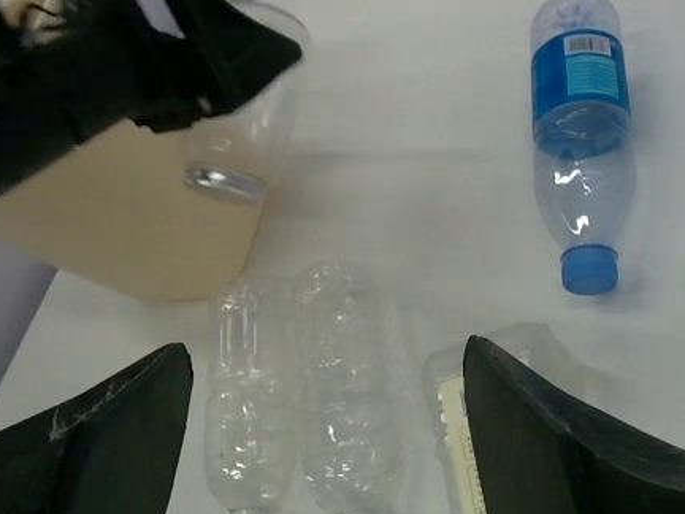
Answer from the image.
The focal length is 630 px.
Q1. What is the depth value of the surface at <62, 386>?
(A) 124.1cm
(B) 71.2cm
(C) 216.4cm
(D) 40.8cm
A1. B

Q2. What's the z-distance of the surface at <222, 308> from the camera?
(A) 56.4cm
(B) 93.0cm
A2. A

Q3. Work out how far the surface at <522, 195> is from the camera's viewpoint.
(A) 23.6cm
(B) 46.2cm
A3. B

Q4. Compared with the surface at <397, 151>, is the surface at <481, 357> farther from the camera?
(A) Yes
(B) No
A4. B

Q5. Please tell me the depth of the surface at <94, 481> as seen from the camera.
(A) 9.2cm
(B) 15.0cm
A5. A

